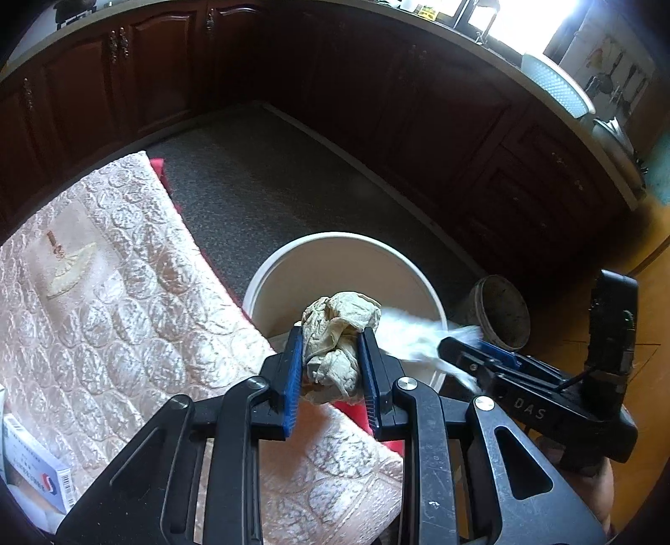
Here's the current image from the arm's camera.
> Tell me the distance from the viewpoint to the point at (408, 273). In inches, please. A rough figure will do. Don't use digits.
fourteen inches
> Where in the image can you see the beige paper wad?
(335, 336)
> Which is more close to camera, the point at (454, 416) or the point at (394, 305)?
the point at (454, 416)
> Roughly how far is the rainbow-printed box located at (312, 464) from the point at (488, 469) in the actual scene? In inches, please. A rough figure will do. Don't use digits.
can't see any rainbow-printed box
